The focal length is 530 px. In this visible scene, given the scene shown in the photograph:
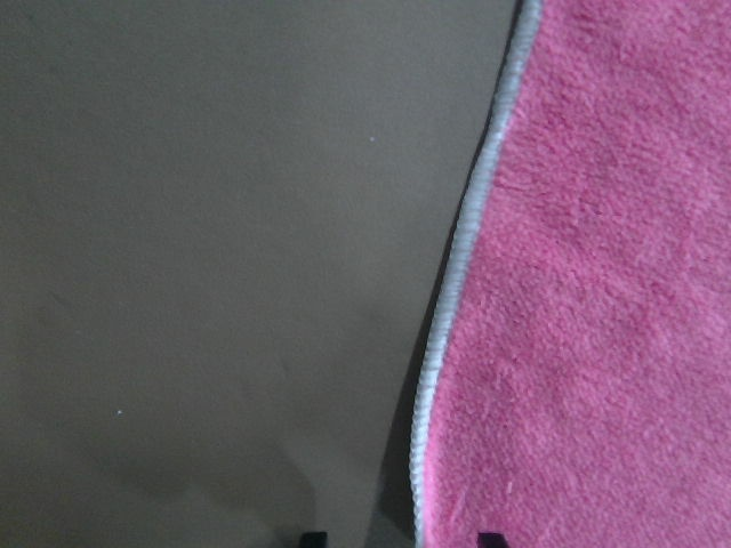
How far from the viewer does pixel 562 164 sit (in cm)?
16.1

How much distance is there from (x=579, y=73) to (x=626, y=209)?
0.043 metres

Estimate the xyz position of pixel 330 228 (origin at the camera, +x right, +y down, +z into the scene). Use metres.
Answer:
(-0.011, -0.015, 0.161)

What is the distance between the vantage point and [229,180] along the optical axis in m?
0.159

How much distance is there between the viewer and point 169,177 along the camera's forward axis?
15.8 cm

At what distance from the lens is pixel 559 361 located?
0.533ft

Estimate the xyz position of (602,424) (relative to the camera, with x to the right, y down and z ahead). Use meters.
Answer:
(0.073, 0.046, 0.165)

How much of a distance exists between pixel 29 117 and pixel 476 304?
0.474 ft

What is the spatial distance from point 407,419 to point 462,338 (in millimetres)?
30

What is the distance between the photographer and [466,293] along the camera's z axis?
16.2 cm

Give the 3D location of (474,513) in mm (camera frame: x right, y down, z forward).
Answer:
(34, 73, 164)

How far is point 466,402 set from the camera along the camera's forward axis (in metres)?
0.164

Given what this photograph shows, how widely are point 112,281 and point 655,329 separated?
0.542 ft

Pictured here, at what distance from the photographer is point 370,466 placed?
164mm

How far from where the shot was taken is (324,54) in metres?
0.158

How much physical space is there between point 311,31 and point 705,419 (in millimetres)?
170

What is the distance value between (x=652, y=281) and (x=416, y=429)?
0.085m

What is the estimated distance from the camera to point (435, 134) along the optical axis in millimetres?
160
